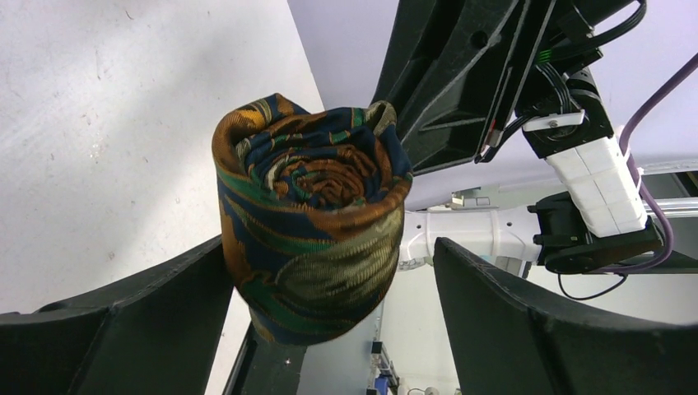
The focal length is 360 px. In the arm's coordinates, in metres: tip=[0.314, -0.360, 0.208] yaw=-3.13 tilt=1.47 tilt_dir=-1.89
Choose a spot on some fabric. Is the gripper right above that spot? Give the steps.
Fabric: at (314, 169)
Going straight down, the gripper lands at: (22, 262)
Offset right in the image ≈ -0.036 m (measured parallel to the ground, though from here the point appears right of the landing spot)
Offset up in the image ≈ 0.017 m
Image right, in the arm's axes = (cos(yaw), sin(yaw)) = (cos(-3.13), sin(-3.13)) = (-1.000, -0.012)
Image up, in the arm's axes = (-sin(yaw), cos(yaw)) = (0.012, -1.000)
Move = offset right * image right + offset up * image up = -0.036 * (-1.000, -0.012) + 0.017 * (0.012, -1.000) = (0.036, -0.017) m
Target = tip + move = (0.314, -0.360) + (0.036, -0.017) = (0.350, -0.377) m
Distance to move = sqrt(0.036^2 + (-0.017)^2) = 0.040 m
Lined up (within 0.02 m)? 0.040 >= 0.02, so no
